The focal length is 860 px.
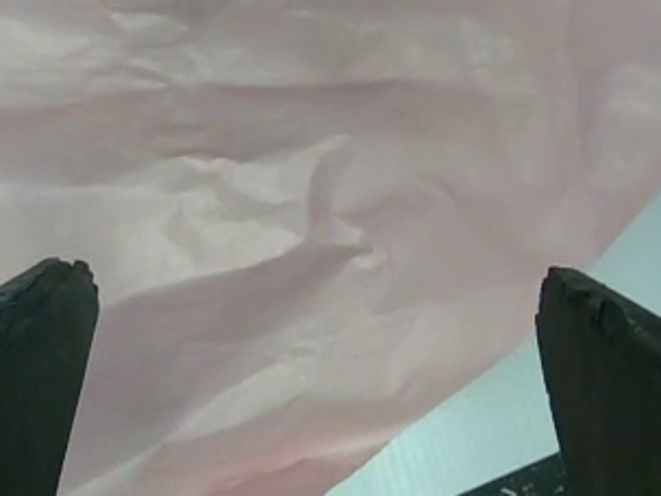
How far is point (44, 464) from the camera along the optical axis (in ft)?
0.411

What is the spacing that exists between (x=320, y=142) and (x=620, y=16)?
0.200m

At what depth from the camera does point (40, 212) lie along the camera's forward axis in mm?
321

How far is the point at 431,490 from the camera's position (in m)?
0.383

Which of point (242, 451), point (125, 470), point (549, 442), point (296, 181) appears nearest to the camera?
point (125, 470)

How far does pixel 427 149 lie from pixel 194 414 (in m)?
0.163

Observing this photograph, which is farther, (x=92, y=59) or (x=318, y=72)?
(x=318, y=72)

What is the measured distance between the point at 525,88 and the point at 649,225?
3.99 inches

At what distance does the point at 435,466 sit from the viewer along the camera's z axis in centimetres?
38.5

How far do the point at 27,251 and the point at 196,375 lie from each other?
7.9cm

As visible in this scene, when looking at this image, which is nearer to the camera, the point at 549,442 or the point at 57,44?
the point at 57,44

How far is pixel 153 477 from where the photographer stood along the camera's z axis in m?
0.320

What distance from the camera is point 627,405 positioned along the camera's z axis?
0.106 metres

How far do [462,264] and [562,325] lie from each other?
0.862 ft

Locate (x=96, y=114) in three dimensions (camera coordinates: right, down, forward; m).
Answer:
(-0.094, -0.054, 0.339)

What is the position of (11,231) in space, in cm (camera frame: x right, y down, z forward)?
(-11.8, -0.6, 31.6)

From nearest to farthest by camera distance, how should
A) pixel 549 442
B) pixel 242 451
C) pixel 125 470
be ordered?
1. pixel 125 470
2. pixel 242 451
3. pixel 549 442

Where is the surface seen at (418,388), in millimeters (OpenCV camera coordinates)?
(38, 60, 376)

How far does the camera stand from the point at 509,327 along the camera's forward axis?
15.85 inches

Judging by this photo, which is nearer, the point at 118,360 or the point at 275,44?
the point at 118,360

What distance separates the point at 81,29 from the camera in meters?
0.343

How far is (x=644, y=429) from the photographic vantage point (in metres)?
0.101

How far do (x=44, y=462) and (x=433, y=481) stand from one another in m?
0.282
